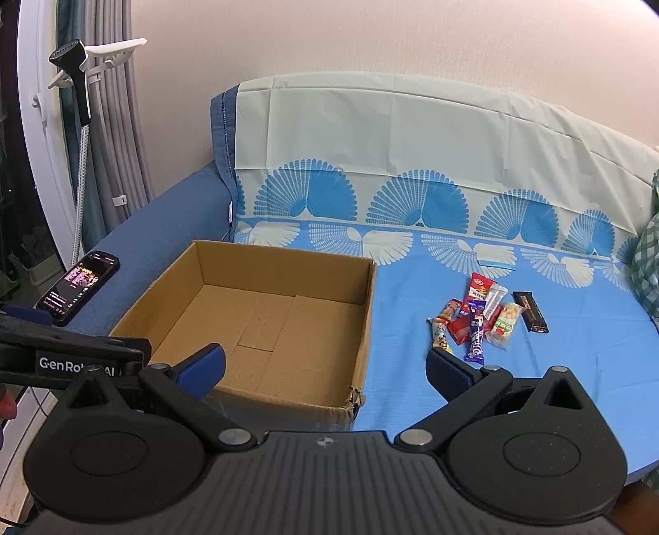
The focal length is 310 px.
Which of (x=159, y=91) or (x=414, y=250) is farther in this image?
(x=159, y=91)

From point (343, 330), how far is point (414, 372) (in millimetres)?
142

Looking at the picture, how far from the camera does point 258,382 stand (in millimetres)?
431

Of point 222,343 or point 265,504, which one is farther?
point 222,343

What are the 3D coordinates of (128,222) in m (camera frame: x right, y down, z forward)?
(-0.425, -0.116, 0.559)

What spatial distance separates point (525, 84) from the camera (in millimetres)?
658

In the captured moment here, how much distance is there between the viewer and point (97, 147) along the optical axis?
26.49 inches

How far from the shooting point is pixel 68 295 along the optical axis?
0.347 meters

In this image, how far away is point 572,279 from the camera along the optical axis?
660mm

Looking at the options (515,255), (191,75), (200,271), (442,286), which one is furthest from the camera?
(191,75)

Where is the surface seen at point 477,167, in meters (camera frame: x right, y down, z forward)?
(0.395, -0.282, 0.702)

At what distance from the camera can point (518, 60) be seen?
623 mm

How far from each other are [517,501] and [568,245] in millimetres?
985

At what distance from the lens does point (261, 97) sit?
0.701 m

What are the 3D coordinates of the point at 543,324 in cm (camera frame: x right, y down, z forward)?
(46.6, 10.5, 53.4)

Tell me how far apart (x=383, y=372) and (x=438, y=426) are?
17.67 inches

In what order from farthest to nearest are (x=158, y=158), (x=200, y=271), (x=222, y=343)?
(x=158, y=158), (x=200, y=271), (x=222, y=343)

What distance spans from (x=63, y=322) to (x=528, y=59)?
4.147ft

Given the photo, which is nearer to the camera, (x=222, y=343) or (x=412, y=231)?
(x=222, y=343)

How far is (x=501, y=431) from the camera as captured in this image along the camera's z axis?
0.174 ft

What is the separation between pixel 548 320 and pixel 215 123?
38.32 inches

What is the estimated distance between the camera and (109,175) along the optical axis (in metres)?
0.759

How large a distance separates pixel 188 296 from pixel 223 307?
74 millimetres
